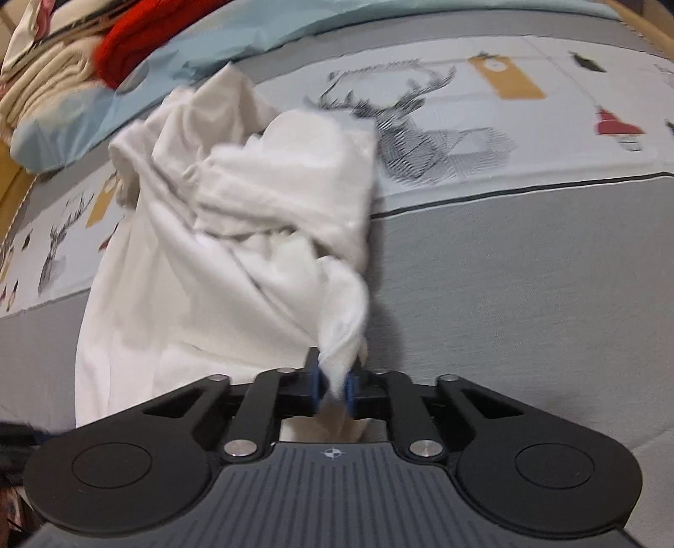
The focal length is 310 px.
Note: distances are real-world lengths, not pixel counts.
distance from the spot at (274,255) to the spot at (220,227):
5.6 cm
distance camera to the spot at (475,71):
28.9 cm
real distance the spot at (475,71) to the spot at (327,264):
32.4 cm
